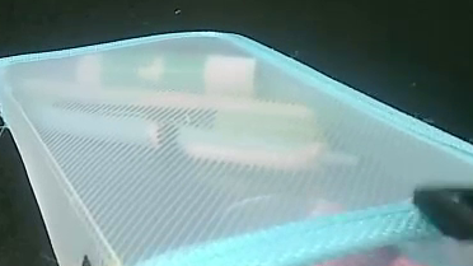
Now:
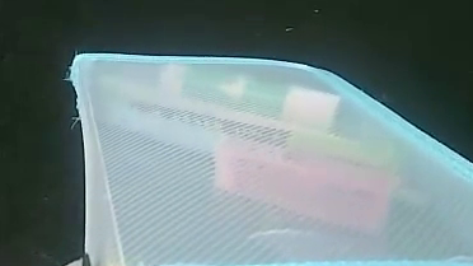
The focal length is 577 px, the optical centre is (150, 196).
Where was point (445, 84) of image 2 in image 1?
[336, 34]
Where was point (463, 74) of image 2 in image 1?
[352, 21]
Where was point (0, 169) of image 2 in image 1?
out of view
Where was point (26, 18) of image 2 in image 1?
out of view
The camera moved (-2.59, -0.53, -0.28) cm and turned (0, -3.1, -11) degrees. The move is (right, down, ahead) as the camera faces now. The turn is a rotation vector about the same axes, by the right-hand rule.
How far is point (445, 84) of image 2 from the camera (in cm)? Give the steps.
In image 1: (336, 34)
Lens distortion: small
Corrected for the turn = (336, 34) rotated by (0, 3.1, 11) degrees = (399, 73)
Shift in x = 399 - 445 = -46 px
Pixels from centre = 399 - 150 = 249 px
Depth = (focal length × move right - pixels from centre × move ahead) / shift = (577 × (-2.59) - 249 × (-0.28)) / (-46) = (-1494.43 - (-69.72)) / (-46) = -1424.71 / (-46) = 31.0 cm
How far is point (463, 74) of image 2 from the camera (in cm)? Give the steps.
In image 1: (352, 21)
Lens distortion: small
Corrected for the turn = (352, 21) rotated by (0, 3.1, 11) degrees = (418, 63)
Shift in x = 418 - 463 = -45 px
Pixels from centre = 418 - 150 = 268 px
Depth = (focal length × move right - pixels from centre × move ahead) / shift = (577 × (-2.59) - 268 × (-0.28)) / (-45) = (-1494.43 - (-75.04)) / (-45) = -1419.39 / (-45) = 31.5 cm
